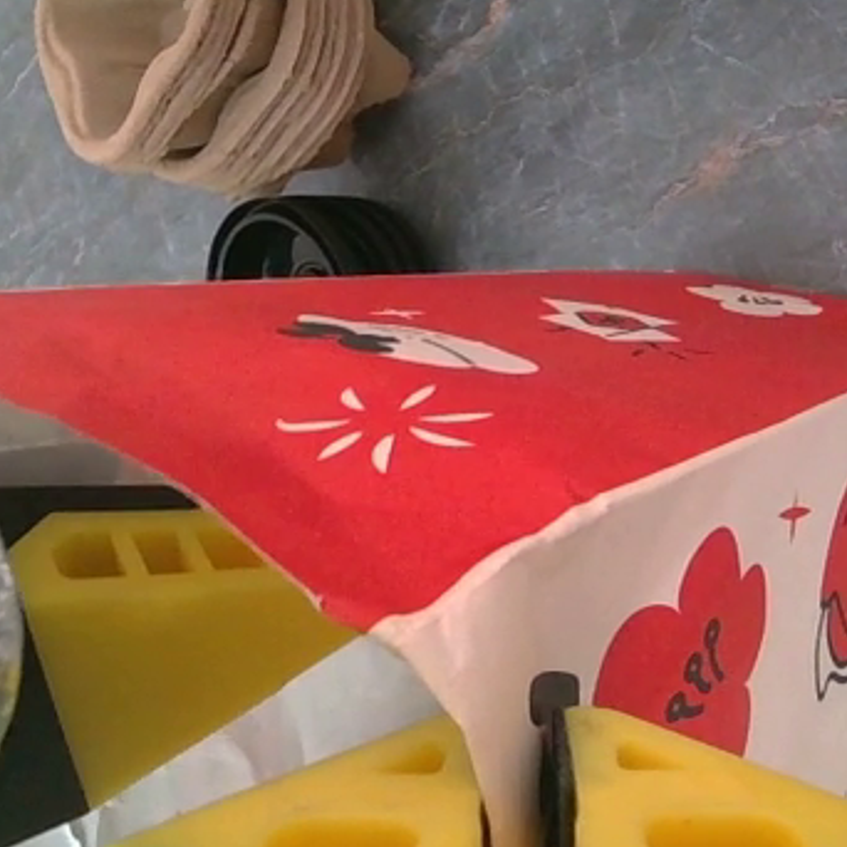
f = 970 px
Are my finger tips less than 10 cm off from the loose black lid at x=310, y=241?
Options: Yes | No
No
